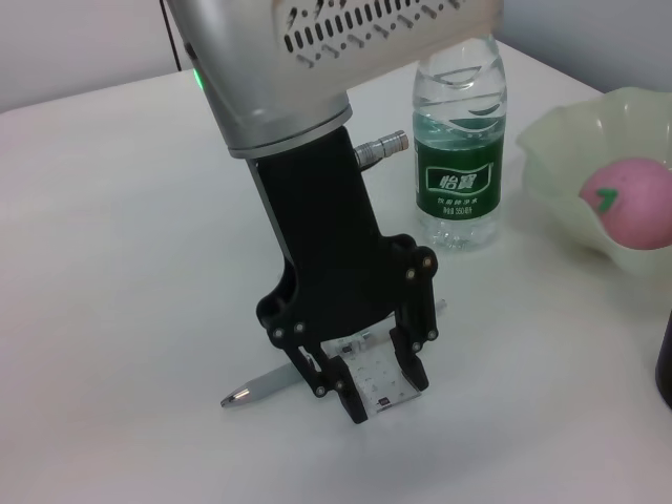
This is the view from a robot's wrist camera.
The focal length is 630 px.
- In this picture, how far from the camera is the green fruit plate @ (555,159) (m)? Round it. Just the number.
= 0.48
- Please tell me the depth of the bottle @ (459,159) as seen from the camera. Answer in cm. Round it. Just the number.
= 41
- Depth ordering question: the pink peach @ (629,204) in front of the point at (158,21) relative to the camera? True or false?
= True
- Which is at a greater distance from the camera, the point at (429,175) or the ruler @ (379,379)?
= point at (429,175)
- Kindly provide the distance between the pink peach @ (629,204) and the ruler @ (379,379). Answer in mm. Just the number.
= 190
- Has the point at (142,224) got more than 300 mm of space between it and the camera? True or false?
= True
